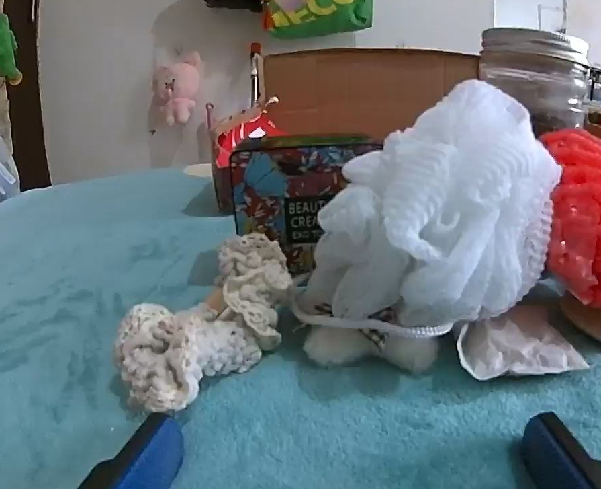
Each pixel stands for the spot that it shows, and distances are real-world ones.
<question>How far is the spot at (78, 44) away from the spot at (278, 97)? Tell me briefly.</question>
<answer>My estimate is 1343 millimeters.</answer>
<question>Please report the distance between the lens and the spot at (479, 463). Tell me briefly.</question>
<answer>89 millimeters.</answer>
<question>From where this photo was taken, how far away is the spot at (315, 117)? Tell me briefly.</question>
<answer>The camera is 522 millimeters from the spot at (315, 117).</answer>
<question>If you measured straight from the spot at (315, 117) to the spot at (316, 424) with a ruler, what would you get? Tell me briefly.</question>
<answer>Somewhere around 467 millimeters.</answer>
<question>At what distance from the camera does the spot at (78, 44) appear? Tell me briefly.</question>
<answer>The camera is 1331 millimeters from the spot at (78, 44).</answer>
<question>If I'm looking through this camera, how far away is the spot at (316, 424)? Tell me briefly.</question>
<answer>About 109 millimeters from the camera.</answer>
